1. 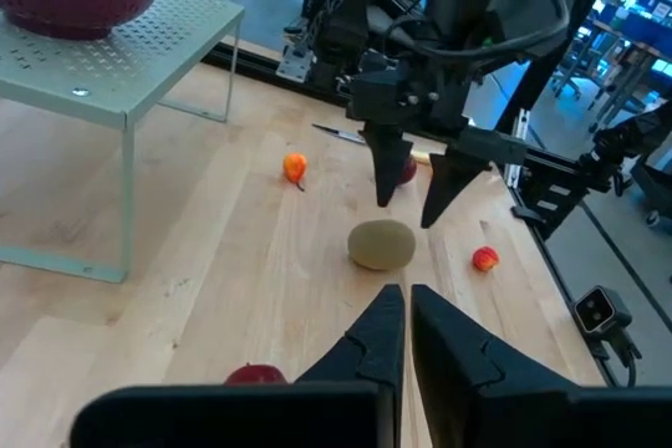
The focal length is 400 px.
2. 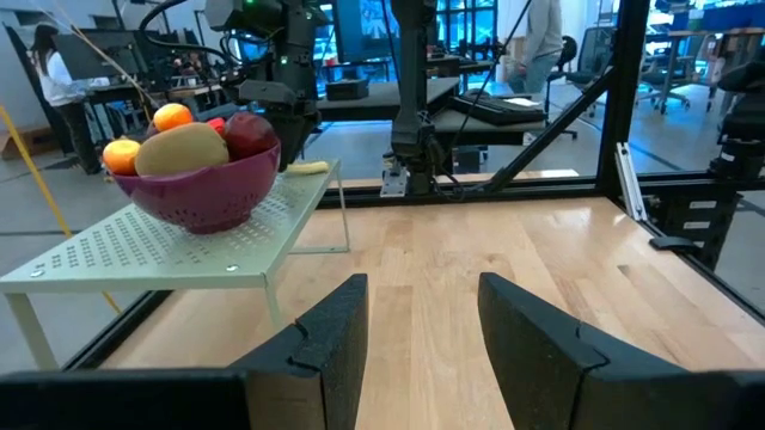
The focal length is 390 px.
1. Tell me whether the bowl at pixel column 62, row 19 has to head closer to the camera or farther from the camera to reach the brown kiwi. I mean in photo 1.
farther
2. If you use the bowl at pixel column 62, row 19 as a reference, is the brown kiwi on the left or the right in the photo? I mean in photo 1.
right
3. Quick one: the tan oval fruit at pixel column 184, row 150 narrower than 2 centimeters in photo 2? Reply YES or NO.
NO
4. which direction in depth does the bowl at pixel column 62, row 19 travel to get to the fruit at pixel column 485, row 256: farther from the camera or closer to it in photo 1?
farther
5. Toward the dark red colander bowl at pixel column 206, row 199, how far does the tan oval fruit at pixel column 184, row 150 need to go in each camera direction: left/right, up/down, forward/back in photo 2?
right: 1.0 centimeters, down: 3.8 centimeters, forward: 1.5 centimeters
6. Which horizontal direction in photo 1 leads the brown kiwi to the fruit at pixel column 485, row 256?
right
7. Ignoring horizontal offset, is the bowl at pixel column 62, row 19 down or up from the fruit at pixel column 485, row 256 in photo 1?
up
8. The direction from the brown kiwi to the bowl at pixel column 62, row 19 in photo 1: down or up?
up
